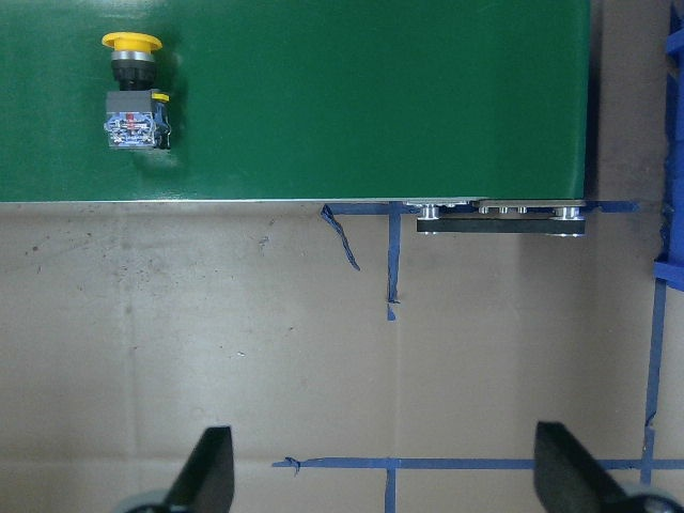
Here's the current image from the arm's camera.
1. Is the spot at pixel [497, 39] at less than 500 millimetres from the camera?
Yep
2. How far would I have to move to get from the spot at pixel [445, 481] to the spot at pixel [434, 65] in a straight line?
Somewhere around 370 millimetres.
3. If you measured from the camera, would the spot at pixel [280, 49] or the spot at pixel [86, 487] be closer?
The closer one is the spot at pixel [280, 49].
4. does the spot at pixel [434, 65] sit further than 200 millimetres away from the lens
Yep
5. Depth of the spot at pixel [28, 419] from the viewer?
Roughly 476 millimetres from the viewpoint.
6. How far from the camera would you say the spot at pixel [78, 369] is?
The spot at pixel [78, 369] sits about 469 millimetres away.
7. please estimate depth for the spot at pixel [445, 481]
The camera is 470 millimetres from the spot at pixel [445, 481].
